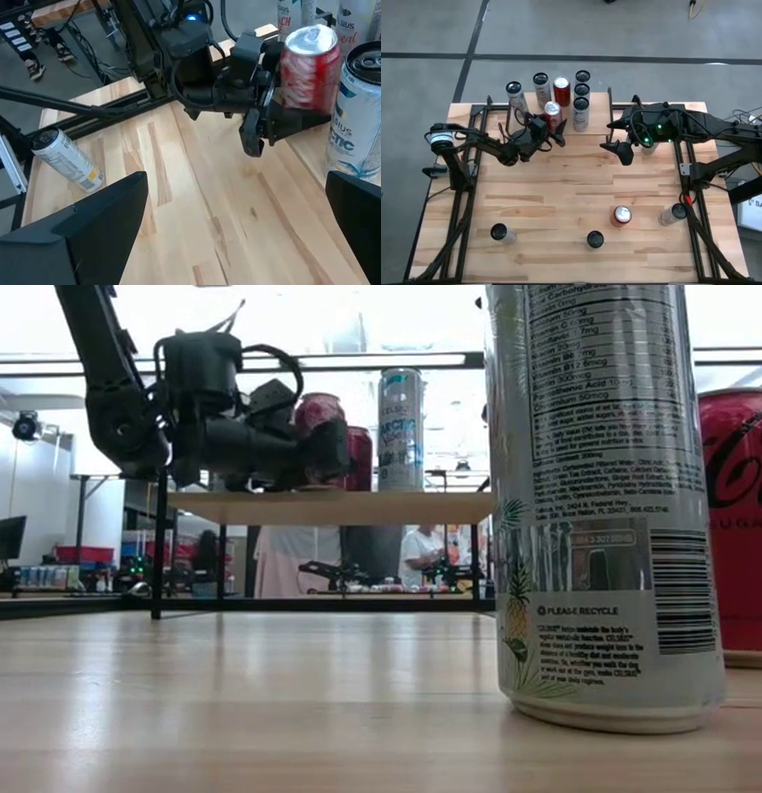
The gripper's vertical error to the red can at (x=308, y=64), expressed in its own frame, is 1.4 in up.
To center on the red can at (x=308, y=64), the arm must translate right.
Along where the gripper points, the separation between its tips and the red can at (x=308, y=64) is 7.0 in.
